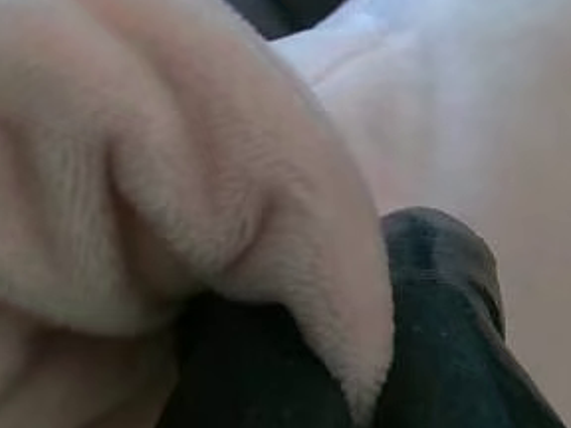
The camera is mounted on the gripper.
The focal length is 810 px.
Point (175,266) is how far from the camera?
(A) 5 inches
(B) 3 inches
B
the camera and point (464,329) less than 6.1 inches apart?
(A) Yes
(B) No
A
